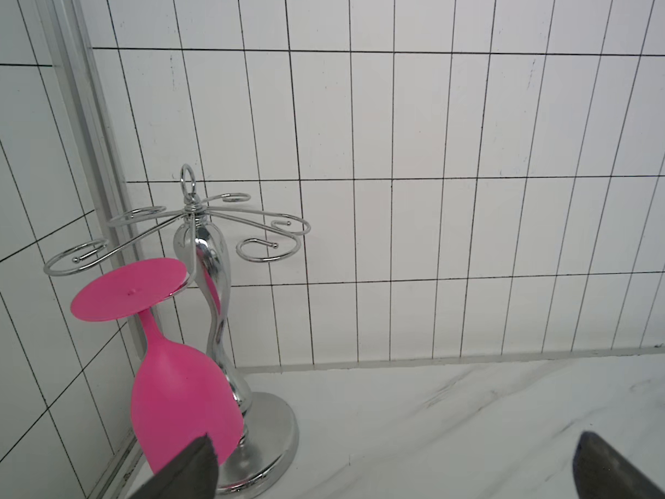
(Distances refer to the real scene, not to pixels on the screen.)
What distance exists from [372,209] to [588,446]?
18.26 inches

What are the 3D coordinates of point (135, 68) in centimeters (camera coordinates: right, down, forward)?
(-23.6, -21.0, 48.5)

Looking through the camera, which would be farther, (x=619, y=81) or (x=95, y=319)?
(x=619, y=81)

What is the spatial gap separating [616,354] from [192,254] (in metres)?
0.673

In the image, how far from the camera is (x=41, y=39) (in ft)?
1.509

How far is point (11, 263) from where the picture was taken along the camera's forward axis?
42.7 centimetres

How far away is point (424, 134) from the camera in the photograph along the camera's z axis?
1.597 ft

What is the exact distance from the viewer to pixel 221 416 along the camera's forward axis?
1.124ft

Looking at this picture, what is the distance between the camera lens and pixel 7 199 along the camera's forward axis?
422mm

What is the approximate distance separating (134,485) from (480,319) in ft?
1.666

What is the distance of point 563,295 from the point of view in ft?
1.838

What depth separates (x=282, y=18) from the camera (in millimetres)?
448

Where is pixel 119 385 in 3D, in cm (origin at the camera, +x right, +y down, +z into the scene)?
(-29.5, 18.0, 57.2)

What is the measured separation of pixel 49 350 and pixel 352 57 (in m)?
0.478

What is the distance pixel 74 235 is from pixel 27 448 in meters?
0.222

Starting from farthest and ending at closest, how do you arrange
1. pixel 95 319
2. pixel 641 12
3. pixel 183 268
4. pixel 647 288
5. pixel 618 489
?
pixel 647 288 → pixel 641 12 → pixel 183 268 → pixel 95 319 → pixel 618 489

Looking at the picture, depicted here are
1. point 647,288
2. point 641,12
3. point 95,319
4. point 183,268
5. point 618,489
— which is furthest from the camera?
point 647,288

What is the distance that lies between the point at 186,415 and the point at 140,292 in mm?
106

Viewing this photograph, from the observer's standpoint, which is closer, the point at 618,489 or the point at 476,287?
the point at 618,489

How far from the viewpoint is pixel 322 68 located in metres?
0.466

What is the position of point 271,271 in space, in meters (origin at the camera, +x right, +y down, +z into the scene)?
(-0.086, 0.031, 0.574)

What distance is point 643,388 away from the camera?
0.503 meters

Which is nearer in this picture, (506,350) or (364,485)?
(364,485)
